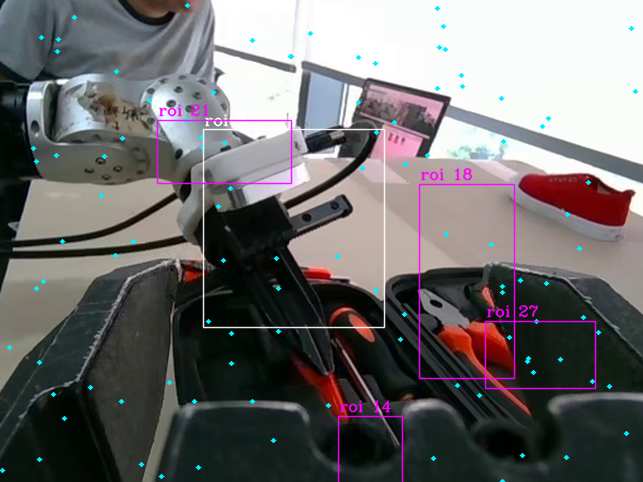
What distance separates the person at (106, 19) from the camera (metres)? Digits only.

0.918

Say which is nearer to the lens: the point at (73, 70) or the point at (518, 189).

point at (518, 189)

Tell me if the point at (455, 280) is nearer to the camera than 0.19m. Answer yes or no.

no

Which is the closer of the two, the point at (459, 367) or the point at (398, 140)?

point at (459, 367)

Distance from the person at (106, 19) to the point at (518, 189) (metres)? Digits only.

0.782

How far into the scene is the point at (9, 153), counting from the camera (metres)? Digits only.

0.284

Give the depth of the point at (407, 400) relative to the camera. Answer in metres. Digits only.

0.262

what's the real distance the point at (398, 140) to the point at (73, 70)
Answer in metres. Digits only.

0.666

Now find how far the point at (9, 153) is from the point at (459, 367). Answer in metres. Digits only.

0.288

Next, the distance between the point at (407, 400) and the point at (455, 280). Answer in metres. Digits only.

0.153

